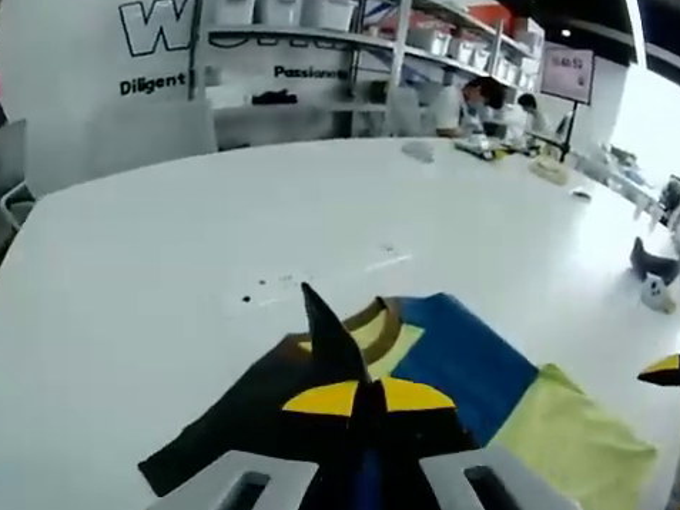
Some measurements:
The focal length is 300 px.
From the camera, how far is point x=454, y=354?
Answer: Approx. 0.30 metres
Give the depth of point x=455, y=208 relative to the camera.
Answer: Approx. 0.62 metres
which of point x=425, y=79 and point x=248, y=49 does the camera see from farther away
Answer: Point x=425, y=79
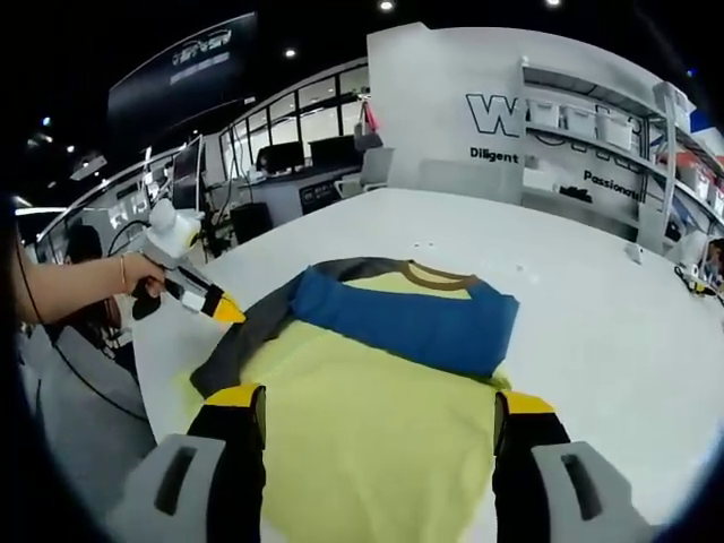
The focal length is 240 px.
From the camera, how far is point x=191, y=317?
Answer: Approx. 0.36 metres
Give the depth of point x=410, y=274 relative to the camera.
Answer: Approx. 0.41 metres
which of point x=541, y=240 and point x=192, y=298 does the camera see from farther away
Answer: Point x=541, y=240
